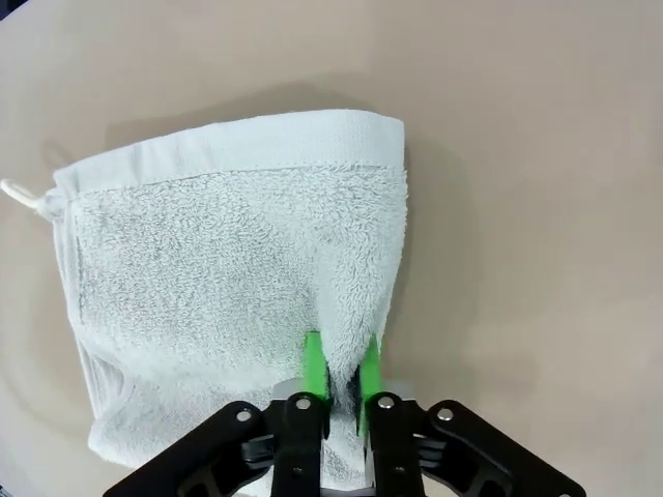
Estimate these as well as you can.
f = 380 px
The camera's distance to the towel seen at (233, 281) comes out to 14 cm.
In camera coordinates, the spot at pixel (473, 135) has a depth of 13 cm.
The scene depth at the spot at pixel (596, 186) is 13 cm.
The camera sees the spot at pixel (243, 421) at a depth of 9 cm.
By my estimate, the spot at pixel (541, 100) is 13 cm from the camera.
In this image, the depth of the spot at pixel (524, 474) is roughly 7 cm.
